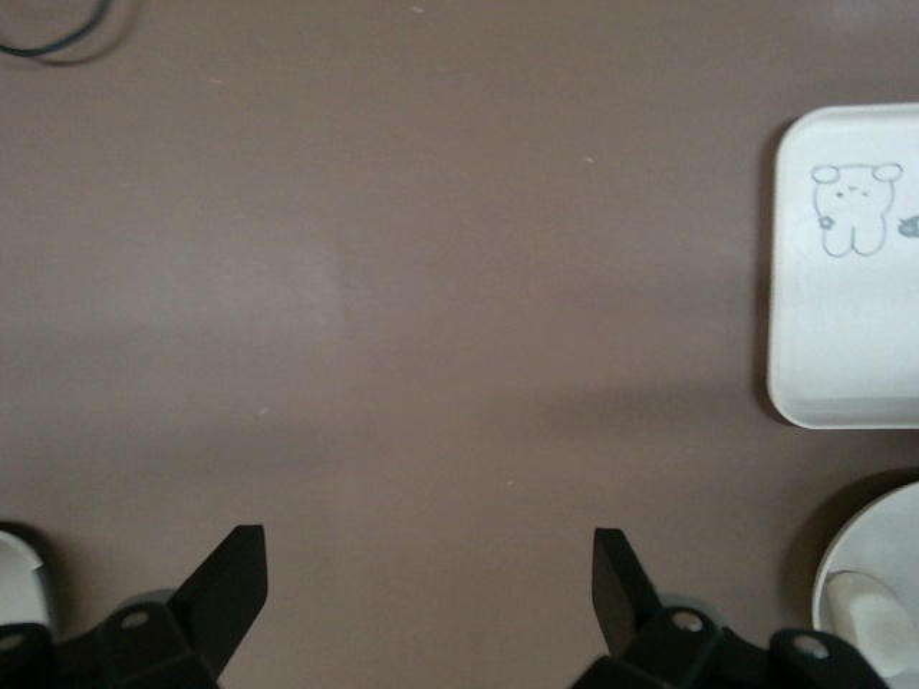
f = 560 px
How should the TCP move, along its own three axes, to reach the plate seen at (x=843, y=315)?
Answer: right: 28.1 centimeters / up: 6.7 centimeters / forward: 23.7 centimeters
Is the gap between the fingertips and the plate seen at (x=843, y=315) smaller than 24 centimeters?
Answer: no
